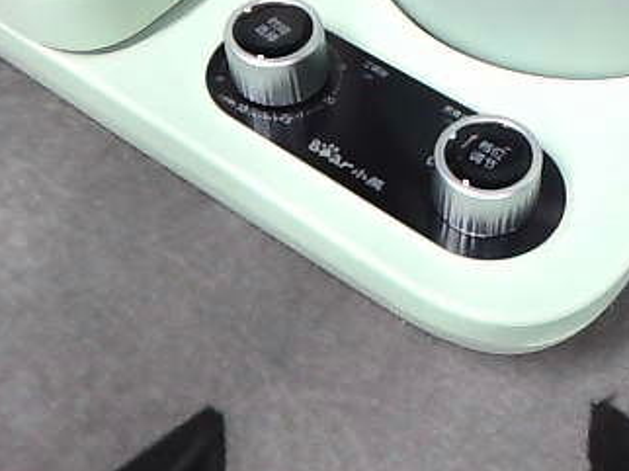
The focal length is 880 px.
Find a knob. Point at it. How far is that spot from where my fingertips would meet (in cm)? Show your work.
Where the fingertips would meet: pixel (409, 435), depth ≈ 12.3 cm
Knob: pixel (489, 159), depth ≈ 26.4 cm
Forward = object depth - fingertip depth = 26.4 - 12.3 = 14.1 cm
Right of the fingertips ≈ 2.5 cm
Down from the fingertips ≈ -4.9 cm
Straight-line distance = √(forward² + right² + down²) = √(14.1² + 2.5² + (-4.9)²) = 15.1 cm
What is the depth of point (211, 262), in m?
0.329
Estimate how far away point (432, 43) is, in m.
0.315
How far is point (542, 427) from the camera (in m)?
0.295
